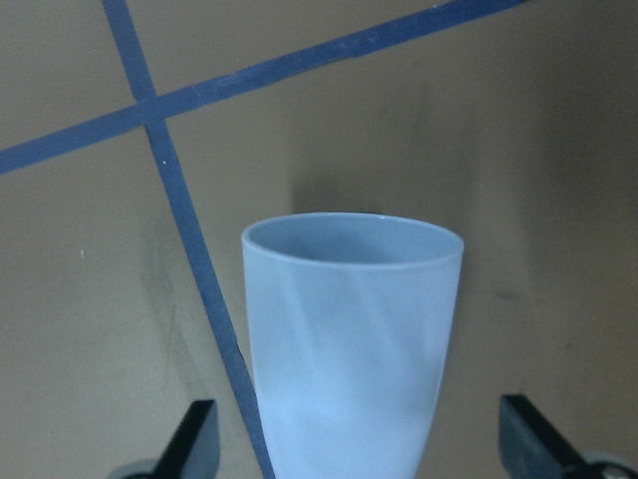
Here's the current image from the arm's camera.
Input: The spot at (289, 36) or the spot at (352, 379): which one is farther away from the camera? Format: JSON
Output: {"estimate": "spot at (289, 36)"}
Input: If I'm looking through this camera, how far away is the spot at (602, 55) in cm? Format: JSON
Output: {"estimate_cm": 19.4}
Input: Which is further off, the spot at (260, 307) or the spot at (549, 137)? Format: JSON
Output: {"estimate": "spot at (549, 137)"}
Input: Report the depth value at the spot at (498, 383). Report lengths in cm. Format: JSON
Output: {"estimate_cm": 21.7}
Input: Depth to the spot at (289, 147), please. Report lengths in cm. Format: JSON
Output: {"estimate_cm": 20.4}
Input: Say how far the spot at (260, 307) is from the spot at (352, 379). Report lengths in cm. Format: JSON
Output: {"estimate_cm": 3.9}
